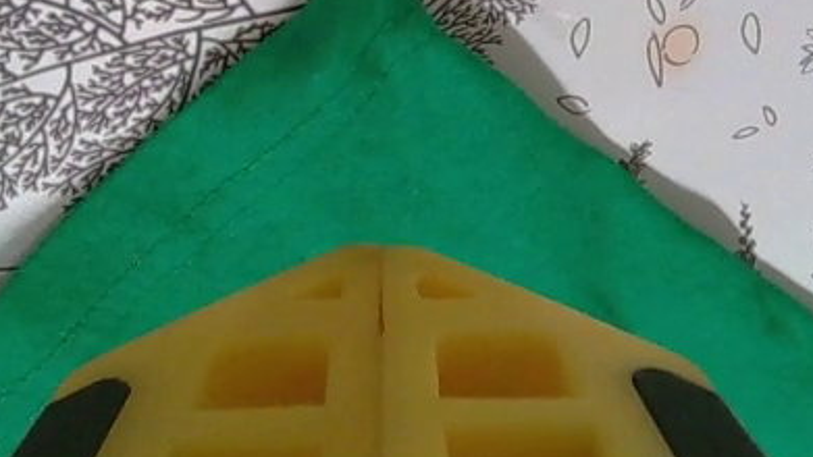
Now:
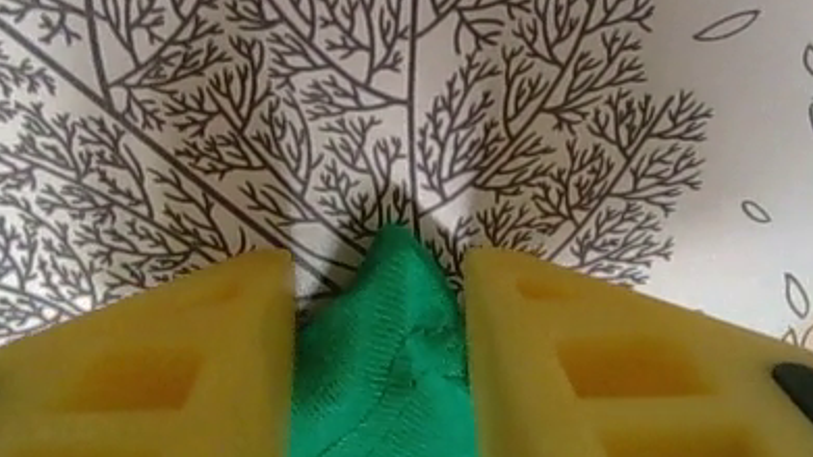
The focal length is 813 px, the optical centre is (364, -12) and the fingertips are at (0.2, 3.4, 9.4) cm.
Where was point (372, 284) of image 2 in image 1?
out of view
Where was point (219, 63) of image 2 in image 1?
out of view
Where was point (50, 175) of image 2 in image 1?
out of view
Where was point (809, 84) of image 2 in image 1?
out of view
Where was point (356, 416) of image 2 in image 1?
[336, 84]
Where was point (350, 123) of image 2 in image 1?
out of view
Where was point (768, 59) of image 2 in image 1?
out of view
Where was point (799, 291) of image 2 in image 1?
[657, 1]
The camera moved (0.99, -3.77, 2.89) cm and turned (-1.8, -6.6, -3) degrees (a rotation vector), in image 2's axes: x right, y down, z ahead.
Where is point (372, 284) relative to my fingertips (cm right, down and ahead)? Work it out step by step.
In image 1: out of view, so can't triangulate
Depth by eye ≈ 9.3 cm
Right of the camera = (x - centre x) * depth / focal length = (372 - 364) * 9.3 / 813 = 0.1 cm
Down from the camera = (y - centre y) * depth / focal length = (284 - (-12)) * 9.3 / 813 = 3.4 cm
From the fingertips = (right, down, depth) - fingertips = (0.1, 3.4, 9.3) - (0.2, 3.4, 9.4) = (-0.1, 0.0, -0.1) cm
Between the fingers? yes
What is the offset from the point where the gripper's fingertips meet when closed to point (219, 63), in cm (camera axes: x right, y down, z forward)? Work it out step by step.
In image 1: out of view, so can't triangulate
Depth by eye ≈ 8.5 cm
Right of the camera = (x - centre x) * depth / focal length = (219 - 364) * 8.5 / 813 = -1.5 cm
Down from the camera = (y - centre y) * depth / focal length = (63 - (-12)) * 8.5 / 813 = 0.8 cm
From the fingertips = (right, down, depth) - fingertips = (-1.5, 0.8, 8.5) - (0.2, 3.4, 9.4) = (-1.7, -2.6, -0.9) cm
Between the fingers? no
